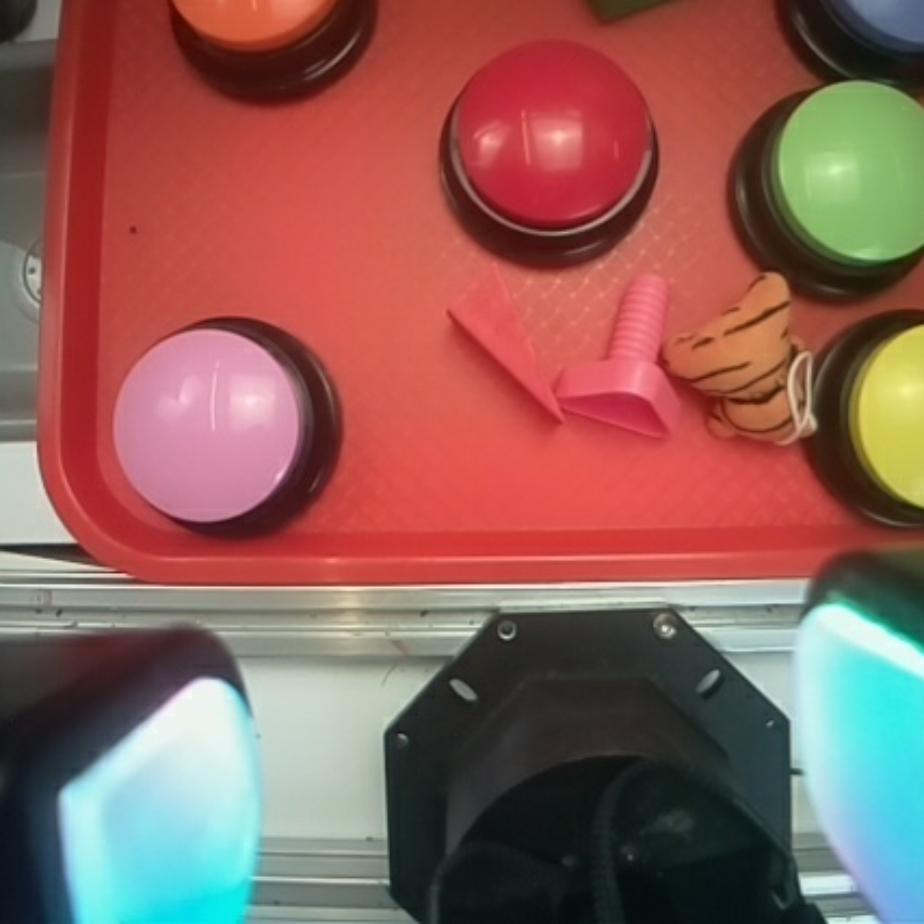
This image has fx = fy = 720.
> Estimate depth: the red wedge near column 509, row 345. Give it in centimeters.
25.9 centimeters
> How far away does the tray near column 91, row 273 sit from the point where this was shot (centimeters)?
28.3 centimeters
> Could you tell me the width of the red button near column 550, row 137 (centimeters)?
7.6 centimeters
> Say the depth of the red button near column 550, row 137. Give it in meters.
0.256 meters
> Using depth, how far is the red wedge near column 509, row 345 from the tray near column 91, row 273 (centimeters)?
17.6 centimeters
